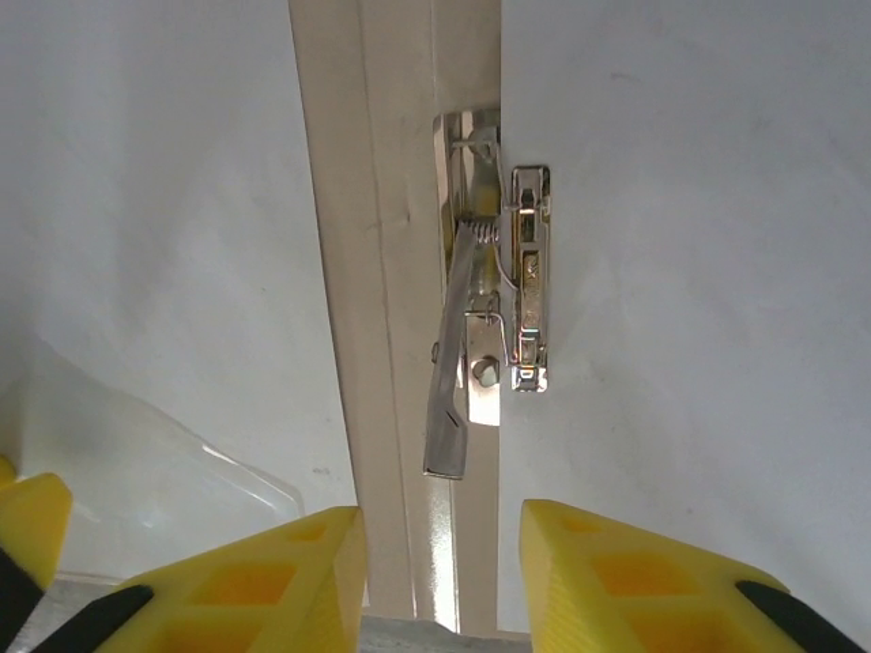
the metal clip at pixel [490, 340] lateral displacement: 1.6 cm right
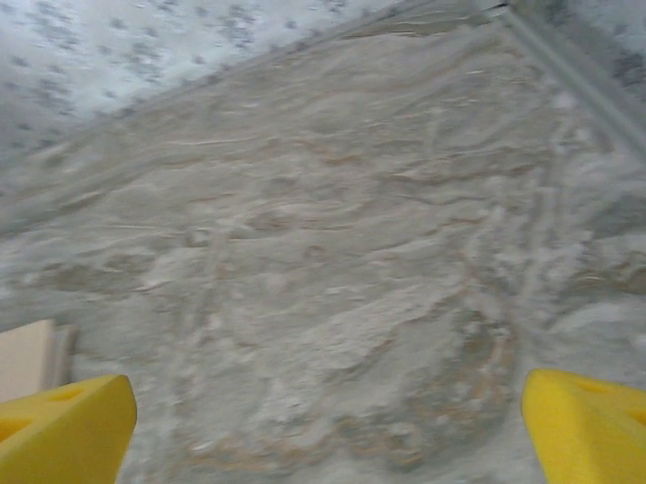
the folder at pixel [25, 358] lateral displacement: 23.2 cm left
